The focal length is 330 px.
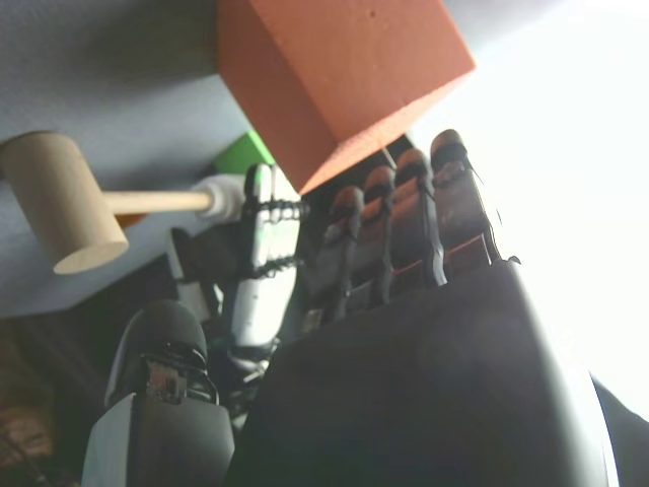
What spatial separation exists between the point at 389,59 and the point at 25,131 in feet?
0.658

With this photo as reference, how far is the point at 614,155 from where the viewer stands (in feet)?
1.769

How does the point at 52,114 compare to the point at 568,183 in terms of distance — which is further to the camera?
the point at 568,183

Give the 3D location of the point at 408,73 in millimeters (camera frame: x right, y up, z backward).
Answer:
(32, 97, -175)

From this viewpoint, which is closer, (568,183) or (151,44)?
(151,44)

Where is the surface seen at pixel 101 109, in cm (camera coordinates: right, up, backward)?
(-14.9, 9.1, -20.0)

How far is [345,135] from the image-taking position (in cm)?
16.0

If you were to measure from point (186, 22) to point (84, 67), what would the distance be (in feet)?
0.186

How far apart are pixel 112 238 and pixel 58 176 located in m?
0.044

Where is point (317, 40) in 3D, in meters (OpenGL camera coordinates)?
(-0.014, 0.105, -0.159)

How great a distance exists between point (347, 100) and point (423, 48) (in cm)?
5.8

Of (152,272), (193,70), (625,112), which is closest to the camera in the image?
(193,70)

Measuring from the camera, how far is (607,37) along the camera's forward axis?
1.587 feet

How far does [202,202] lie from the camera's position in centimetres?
29.3

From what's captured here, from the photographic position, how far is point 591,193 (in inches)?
22.47

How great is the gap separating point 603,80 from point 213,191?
59.8 cm

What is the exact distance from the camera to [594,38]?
491 mm

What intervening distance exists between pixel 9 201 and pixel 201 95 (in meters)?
0.152

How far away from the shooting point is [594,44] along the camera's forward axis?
1.621 feet

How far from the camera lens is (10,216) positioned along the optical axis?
242mm

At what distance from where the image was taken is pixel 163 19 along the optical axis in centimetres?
16.7

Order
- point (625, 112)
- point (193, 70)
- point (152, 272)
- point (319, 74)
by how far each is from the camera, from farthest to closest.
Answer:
point (152, 272), point (625, 112), point (193, 70), point (319, 74)
